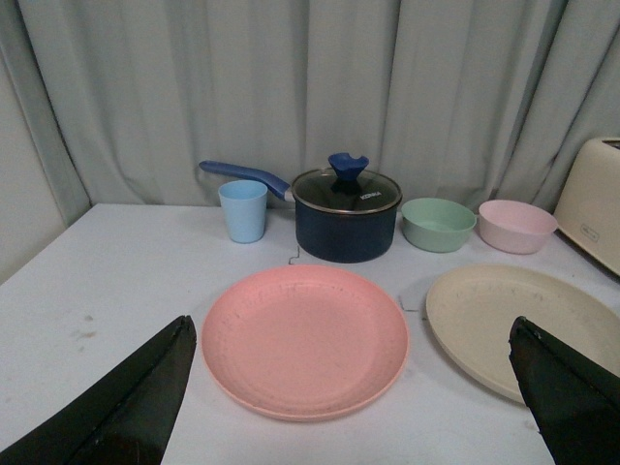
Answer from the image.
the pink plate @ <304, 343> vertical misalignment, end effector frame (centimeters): 25.3 down
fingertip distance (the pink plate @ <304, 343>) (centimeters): 35.0
